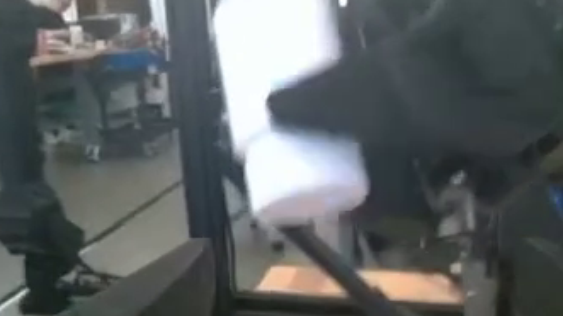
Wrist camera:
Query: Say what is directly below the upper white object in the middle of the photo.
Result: Another white, rounded object is directly below it.
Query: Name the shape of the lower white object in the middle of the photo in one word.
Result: Cylindrical
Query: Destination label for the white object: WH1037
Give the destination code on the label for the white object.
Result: The destination code is WH1037.
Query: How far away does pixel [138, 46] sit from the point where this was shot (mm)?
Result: 4516
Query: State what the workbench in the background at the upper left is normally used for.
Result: Working on things
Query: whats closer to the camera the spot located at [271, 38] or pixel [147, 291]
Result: pixel [147, 291]
